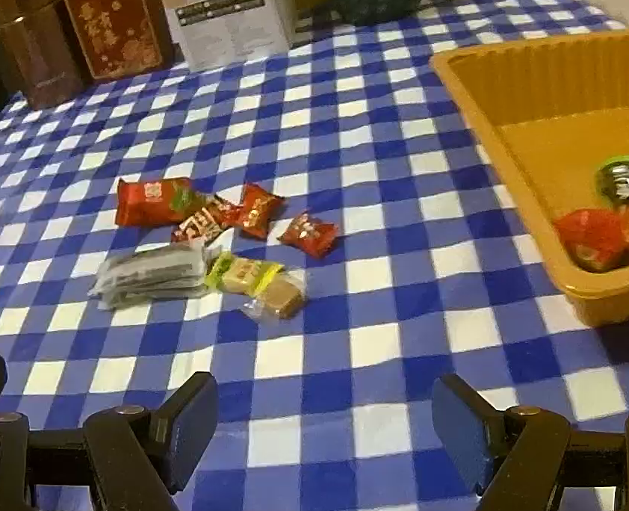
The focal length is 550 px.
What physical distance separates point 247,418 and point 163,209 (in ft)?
0.684

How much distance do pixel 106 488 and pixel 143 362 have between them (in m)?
0.282

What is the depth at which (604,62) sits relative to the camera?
1.353 ft

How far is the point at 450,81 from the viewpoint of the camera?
38.4 centimetres

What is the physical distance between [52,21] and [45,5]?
25mm

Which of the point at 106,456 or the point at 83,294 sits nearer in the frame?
the point at 106,456

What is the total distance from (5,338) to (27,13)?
484 millimetres

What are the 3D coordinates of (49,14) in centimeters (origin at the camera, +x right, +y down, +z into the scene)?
(-35.6, -32.2, 64.1)

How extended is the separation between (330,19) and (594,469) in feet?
2.391

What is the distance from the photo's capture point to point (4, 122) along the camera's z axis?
2.333 feet

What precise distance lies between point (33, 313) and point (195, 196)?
0.521 feet

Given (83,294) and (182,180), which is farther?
(182,180)

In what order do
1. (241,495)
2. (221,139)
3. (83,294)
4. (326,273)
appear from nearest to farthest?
(241,495), (326,273), (83,294), (221,139)

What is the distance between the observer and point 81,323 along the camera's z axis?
1.231ft

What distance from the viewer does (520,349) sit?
0.932 ft

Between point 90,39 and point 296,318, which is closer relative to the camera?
point 296,318

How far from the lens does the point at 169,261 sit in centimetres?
37.7

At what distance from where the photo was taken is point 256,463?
269 mm

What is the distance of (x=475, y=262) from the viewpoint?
0.340 metres

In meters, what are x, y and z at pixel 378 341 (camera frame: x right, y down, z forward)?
(0.036, 0.048, 0.311)

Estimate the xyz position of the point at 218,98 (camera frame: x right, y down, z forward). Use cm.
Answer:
(-10.7, -17.3, 59.9)

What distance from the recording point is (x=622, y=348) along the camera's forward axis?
0.267 meters

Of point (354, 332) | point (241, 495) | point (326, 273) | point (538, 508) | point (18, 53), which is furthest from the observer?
point (18, 53)
